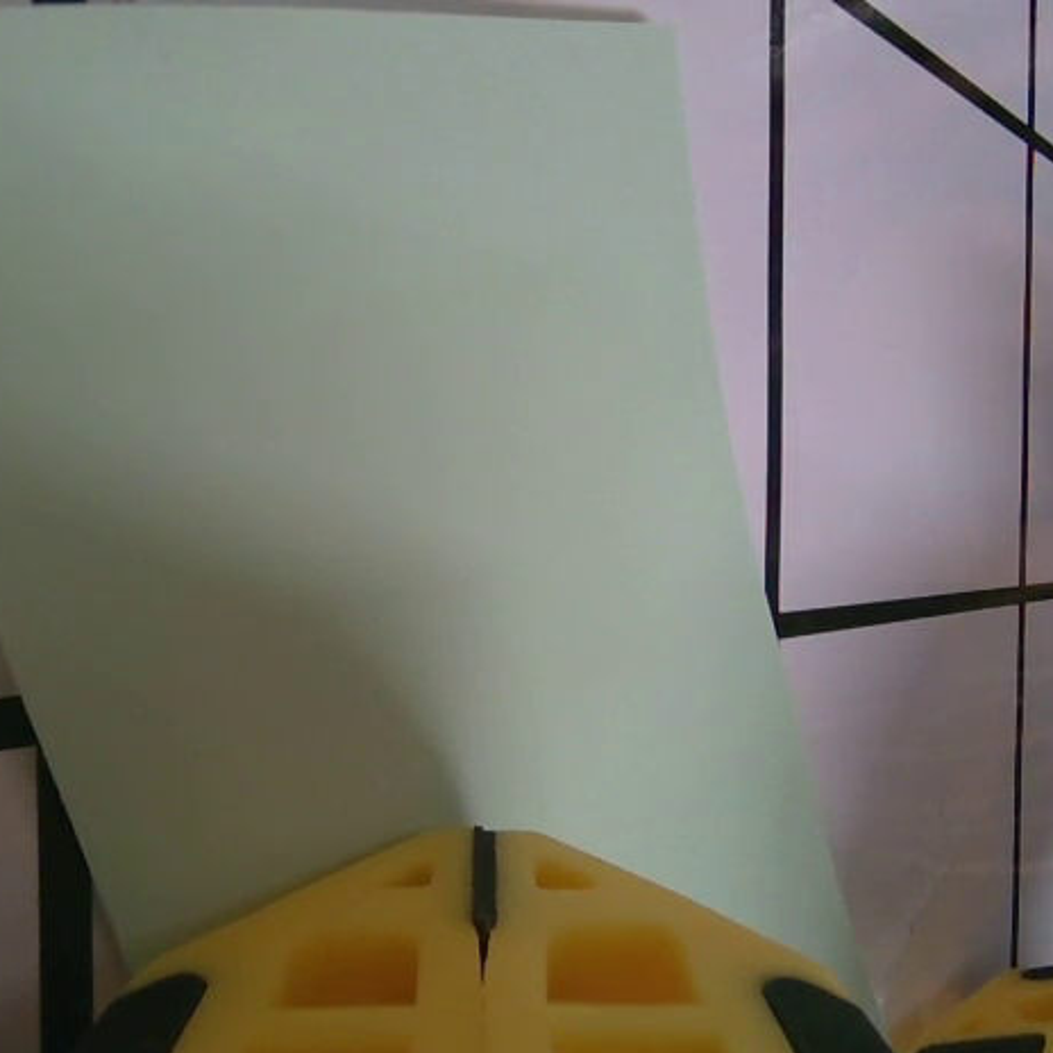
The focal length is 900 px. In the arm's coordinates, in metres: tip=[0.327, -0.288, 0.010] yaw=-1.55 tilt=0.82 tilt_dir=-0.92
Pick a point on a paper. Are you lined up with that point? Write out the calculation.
Paper: pixel (296, 318)
Where the gripper would land if lowered straight down: (461, 867)
Offset right in the picture ≈ -0.020 m
Offset up in the picture ≈ 0.055 m
Picture right, in the arm's axes = (cos(yaw), sin(yaw)) = (cos(-1.55), sin(-1.55)) = (0.021, -1.000)
Picture up, in the arm's axes = (-sin(yaw), cos(yaw)) = (1.000, 0.021)
Move = offset right * picture right + offset up * picture up = -0.020 * (0.021, -1.000) + 0.055 * (1.000, 0.021) = (0.055, 0.021) m
Goal = tip + move = (0.327, -0.288) + (0.055, 0.021) = (0.382, -0.267) m
Distance to move = sqrt(0.055^2 + 0.021^2) = 0.059 m
Lined up (within 0.02 m)? 0.059 >= 0.02, so no
